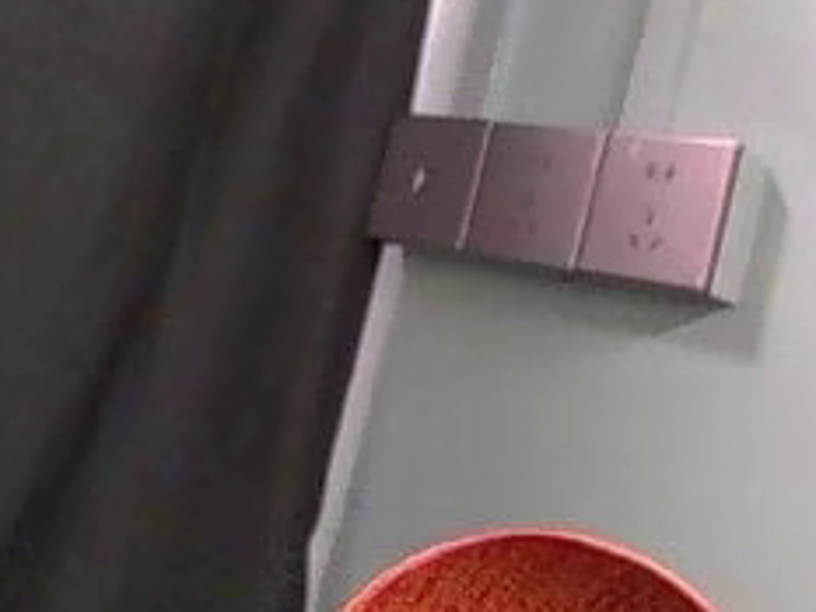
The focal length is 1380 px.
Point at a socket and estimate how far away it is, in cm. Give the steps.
Pixel: (541, 169)
Edges: (517, 262), (550, 126)
Apparent size = √((550 - 517)² + (262 - 126)²) = 140 px
Physical size ≈ 8.5 cm
Distance = focal length × physical size / apparent size = 1380 × 8.5 / 140 = 83.8 cm
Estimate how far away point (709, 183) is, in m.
0.760
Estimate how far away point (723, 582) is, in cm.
74.6
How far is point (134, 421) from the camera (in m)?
0.872
